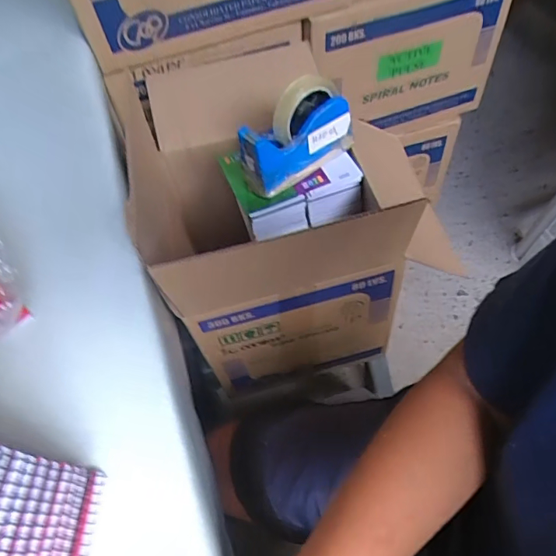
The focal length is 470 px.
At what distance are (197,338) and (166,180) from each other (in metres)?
0.304

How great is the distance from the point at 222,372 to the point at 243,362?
0.126ft

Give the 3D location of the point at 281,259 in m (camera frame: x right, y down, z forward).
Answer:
(0.004, -0.018, 0.465)

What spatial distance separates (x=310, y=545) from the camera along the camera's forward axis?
275mm

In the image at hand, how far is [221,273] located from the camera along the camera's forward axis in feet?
1.491

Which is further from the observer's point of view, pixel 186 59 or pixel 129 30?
pixel 186 59

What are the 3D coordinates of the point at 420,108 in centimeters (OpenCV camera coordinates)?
(29.6, -35.2, 96.7)

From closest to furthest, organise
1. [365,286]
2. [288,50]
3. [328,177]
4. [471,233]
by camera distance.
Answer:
[365,286] < [328,177] < [288,50] < [471,233]

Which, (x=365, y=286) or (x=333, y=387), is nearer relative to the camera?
(x=365, y=286)

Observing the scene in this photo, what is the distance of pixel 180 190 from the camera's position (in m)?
0.793

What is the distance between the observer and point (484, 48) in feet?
2.944

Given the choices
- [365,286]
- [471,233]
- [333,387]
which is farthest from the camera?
[471,233]

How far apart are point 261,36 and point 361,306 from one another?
0.460 meters

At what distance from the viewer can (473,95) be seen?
3.247 ft

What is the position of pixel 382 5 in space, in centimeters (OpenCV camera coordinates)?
(16.5, -43.2, 74.2)

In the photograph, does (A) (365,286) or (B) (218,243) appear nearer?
(A) (365,286)

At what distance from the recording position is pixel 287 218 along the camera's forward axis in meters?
0.663

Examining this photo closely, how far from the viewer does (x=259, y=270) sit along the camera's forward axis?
1.546ft

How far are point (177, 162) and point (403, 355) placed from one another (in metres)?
0.759

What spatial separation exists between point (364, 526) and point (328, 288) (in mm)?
327

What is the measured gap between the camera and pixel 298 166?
64.4cm

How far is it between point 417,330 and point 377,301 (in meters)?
0.656

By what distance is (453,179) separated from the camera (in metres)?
1.515
